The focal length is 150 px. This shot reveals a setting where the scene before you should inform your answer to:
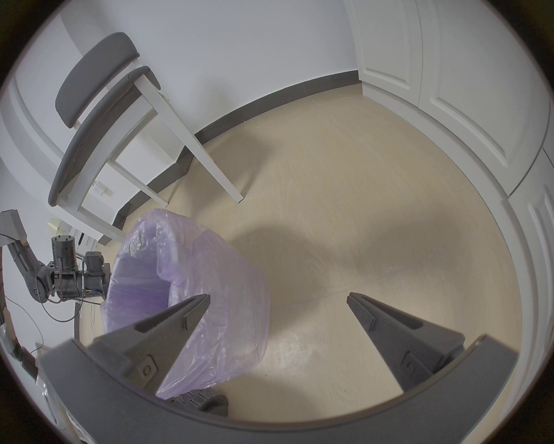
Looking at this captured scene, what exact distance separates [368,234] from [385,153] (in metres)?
0.287

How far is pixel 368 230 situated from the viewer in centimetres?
29.9

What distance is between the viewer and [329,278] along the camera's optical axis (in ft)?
0.936

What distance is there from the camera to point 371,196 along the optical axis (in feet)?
1.090

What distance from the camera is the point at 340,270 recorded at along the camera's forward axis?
28.4cm

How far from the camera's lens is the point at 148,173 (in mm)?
684

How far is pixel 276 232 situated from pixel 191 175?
636mm

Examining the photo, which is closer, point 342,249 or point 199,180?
point 342,249

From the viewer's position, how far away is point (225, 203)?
0.502 m

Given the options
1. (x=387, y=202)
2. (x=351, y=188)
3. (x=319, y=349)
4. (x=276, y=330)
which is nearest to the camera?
(x=319, y=349)

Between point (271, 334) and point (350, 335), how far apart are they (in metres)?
0.158

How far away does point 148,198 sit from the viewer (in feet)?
2.722

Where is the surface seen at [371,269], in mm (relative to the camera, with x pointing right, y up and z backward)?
(190, -94, -262)

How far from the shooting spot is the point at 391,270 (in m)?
0.245

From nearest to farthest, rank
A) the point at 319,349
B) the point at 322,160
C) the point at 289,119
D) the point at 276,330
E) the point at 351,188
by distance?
the point at 319,349 < the point at 276,330 < the point at 351,188 < the point at 322,160 < the point at 289,119

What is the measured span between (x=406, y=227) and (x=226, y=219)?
19.25 inches

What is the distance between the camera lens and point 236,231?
0.426 metres

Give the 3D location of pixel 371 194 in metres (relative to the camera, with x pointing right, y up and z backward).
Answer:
(0.239, 0.068, -0.333)

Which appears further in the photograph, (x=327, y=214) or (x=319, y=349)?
(x=327, y=214)

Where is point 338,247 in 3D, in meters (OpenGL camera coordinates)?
(0.133, -0.053, -0.308)

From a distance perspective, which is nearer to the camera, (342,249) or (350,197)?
(342,249)

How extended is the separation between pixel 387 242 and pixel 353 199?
13.2 centimetres

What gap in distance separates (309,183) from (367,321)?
0.391 metres
